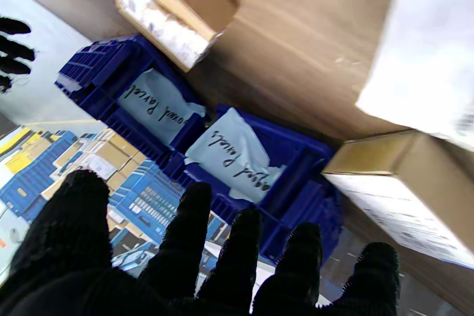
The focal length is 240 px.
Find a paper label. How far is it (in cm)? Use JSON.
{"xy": [151, 100], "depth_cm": 39.0}
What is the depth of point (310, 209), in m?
0.248
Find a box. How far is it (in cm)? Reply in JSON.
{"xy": [394, 171], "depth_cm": 16.5}
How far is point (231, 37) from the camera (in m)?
0.234
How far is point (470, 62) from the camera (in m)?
0.105
